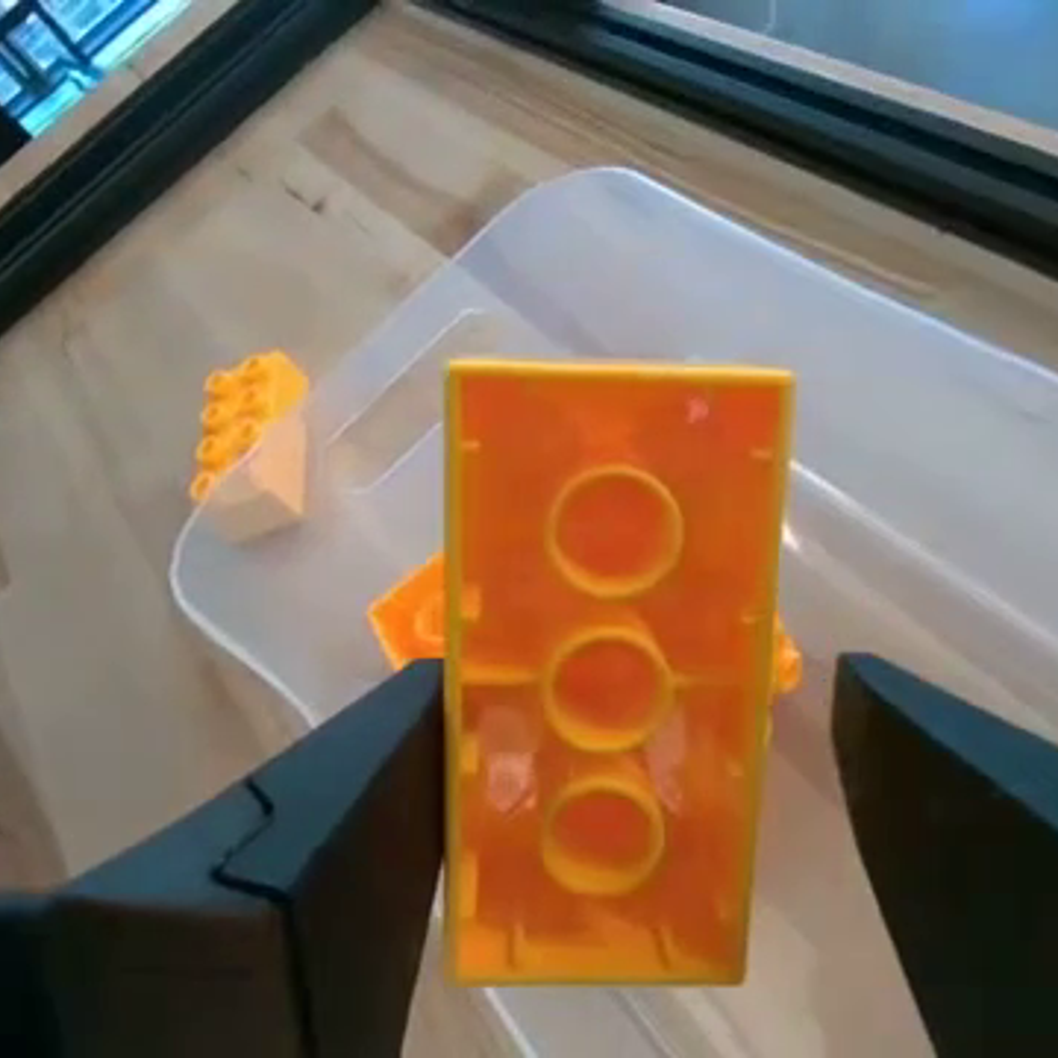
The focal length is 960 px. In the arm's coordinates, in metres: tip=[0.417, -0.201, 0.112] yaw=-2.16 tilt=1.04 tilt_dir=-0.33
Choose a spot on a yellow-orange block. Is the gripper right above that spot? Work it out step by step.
Yellow-orange block: pixel (618, 459)
Where the gripper would land: (648, 694)
Gap right in the picture ≈ 0.008 m, ignoring height (the point only appears left of the landing spot because of the viewpoint)
Gap up in the picture ≈ 0.009 m
Picture right, in the arm's axes = (cos(yaw), sin(yaw)) = (cos(-2.16), sin(-2.16)) = (-0.556, -0.831)
Picture up, in the arm's axes = (-sin(yaw), cos(yaw)) = (0.831, -0.556)
Move = gap right * picture right + gap up * picture up = 0.008 * (-0.556, -0.831) + 0.009 * (0.831, -0.556) = (0.003, -0.012) m
Goal = tip + move = (0.417, -0.201) + (0.003, -0.012) = (0.420, -0.213) m
Length of the move = sqrt(0.003^2 + (-0.012)^2) = 0.012 m
Lined up (within 0.02 m)? 0.012 < 0.02, so yes
